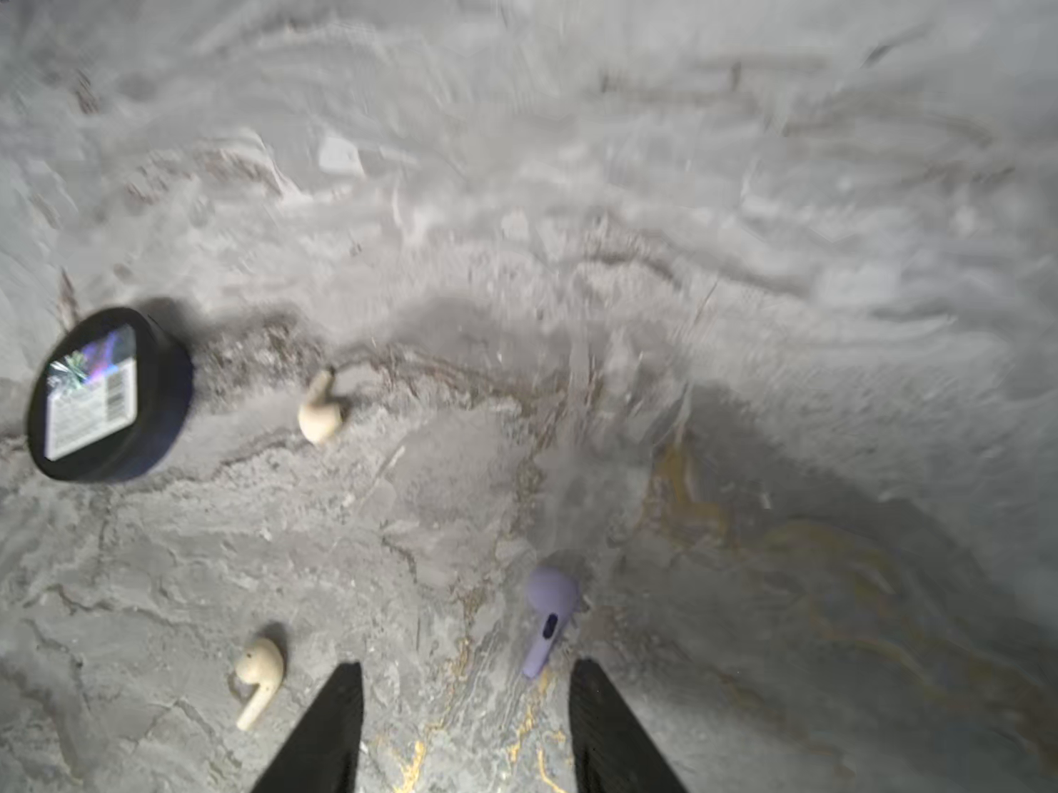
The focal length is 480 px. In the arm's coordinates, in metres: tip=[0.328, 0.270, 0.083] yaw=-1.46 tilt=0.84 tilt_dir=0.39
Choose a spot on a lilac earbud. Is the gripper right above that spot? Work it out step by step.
Lilac earbud: at (550, 618)
Going straight down, the gripper lands at: (530, 656)
Gap right in the image: about 0.007 m
Gap up in the image: about 0.011 m
Image right, in the arm's axes = (cos(yaw), sin(yaw)) = (cos(-1.46), sin(-1.46)) = (0.111, -0.994)
Image up, in the arm's axes = (-sin(yaw), cos(yaw)) = (0.994, 0.111)
Move = gap right * image right + gap up * image up = 0.007 * (0.111, -0.994) + 0.011 * (0.994, 0.111) = (0.012, -0.006) m
Goal = tip + move = (0.328, 0.270) + (0.012, -0.006) = (0.340, 0.264) m
Length of the move = sqrt(0.012^2 + (-0.006)^2) = 0.013 m
Lined up (within 0.02 m)? 0.013 < 0.02, so yes
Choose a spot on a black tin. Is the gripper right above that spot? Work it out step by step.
Black tin: at (108, 397)
Going straight down, the gripper lands at: (530, 656)
Gap right in the image: about -0.193 m
Gap up in the image: about 0.097 m
Image right, in the arm's axes = (cos(yaw), sin(yaw)) = (cos(-1.46), sin(-1.46)) = (0.111, -0.994)
Image up, in the arm's axes = (-sin(yaw), cos(yaw)) = (0.994, 0.111)
Move = gap right * image right + gap up * image up = -0.193 * (0.111, -0.994) + 0.097 * (0.994, 0.111) = (0.075, 0.203) m
Goal = tip + move = (0.328, 0.270) + (0.075, 0.203) = (0.403, 0.473) m
Length of the move = sqrt(0.075^2 + 0.203^2) = 0.216 m
Lined up (within 0.02 m)? 0.216 >= 0.02, so no
